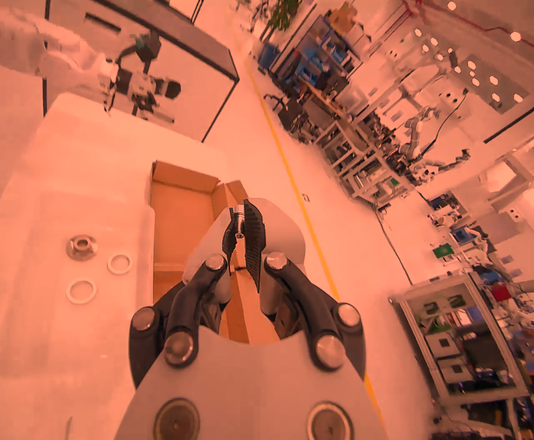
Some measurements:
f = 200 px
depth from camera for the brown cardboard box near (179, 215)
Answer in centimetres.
60
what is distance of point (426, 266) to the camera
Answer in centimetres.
423
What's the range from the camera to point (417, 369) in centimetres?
210
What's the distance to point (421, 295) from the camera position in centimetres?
233
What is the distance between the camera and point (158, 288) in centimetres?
47
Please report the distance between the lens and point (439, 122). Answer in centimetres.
359
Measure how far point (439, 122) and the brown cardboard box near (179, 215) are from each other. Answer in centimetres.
511
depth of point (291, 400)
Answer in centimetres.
5
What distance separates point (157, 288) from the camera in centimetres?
46
